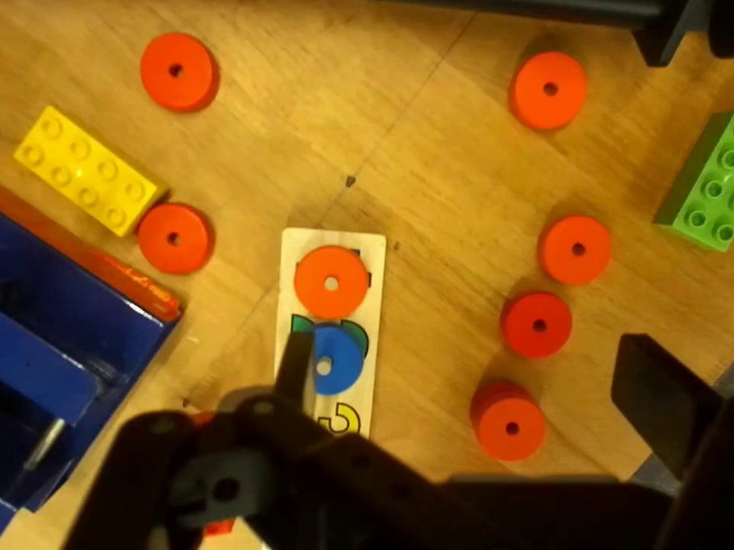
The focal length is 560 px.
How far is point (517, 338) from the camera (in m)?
0.30
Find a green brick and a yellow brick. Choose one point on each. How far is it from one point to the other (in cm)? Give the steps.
Green brick: at (724, 181), depth ~ 27.6 cm
Yellow brick: at (88, 169), depth ~ 27.0 cm
Difference across the image ~ 30.9 cm
Depth difference = 27.6 - 27.0 = 0.6 cm
Straight-line distance = sqrt(difference across the image**2 + depth difference**2) = sqrt(30.9**2 + 0.6**2) = 30.9 cm
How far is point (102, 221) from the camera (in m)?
0.28
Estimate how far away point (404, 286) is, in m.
0.30
